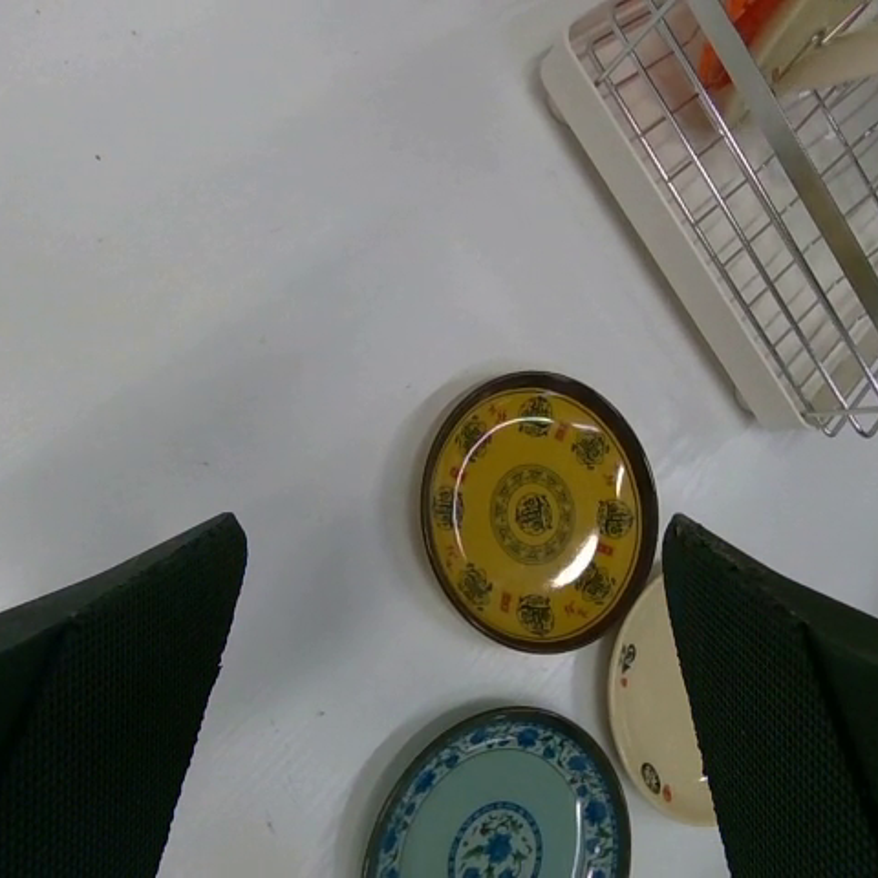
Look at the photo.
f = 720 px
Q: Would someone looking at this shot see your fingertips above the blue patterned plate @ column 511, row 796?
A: Yes
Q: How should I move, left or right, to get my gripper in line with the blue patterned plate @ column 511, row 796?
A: Right
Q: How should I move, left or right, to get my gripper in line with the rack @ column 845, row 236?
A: Right
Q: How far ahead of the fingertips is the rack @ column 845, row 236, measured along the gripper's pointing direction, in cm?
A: 21.8 centimeters
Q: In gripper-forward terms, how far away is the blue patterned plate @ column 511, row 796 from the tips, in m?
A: 0.012 meters
